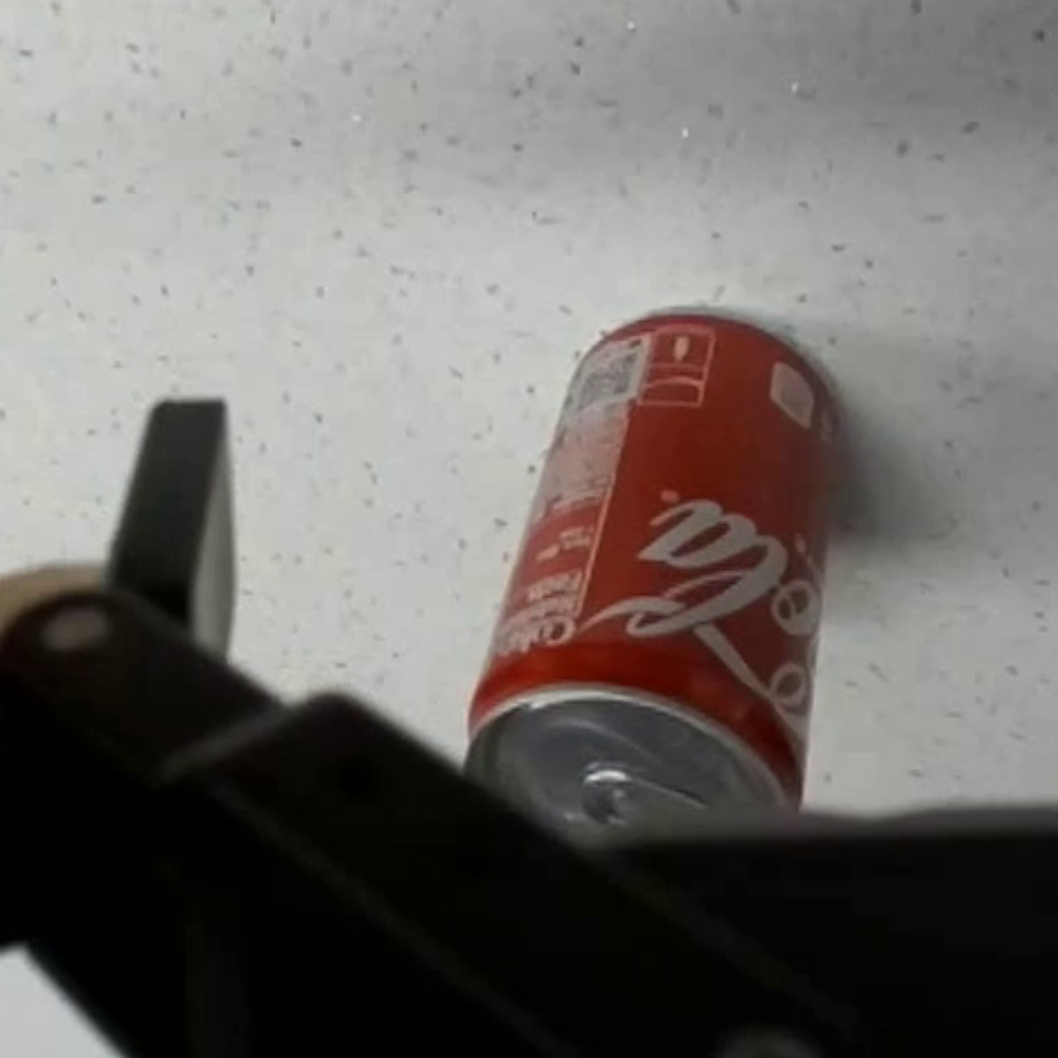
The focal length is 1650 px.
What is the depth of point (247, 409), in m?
0.39
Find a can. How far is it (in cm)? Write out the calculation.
Position in the image: (653, 648)
Opposite edges: (516, 554), (819, 588)
Apparent size = sqrt((819 - 516)**2 + (588 - 554)**2) = 305 px
Physical size ~ 5.3 cm
Depth = focal length * physical size / apparent size = 1650 * 5.3 / 305 = 28.7 cm
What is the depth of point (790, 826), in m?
0.10
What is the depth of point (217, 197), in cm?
35.8
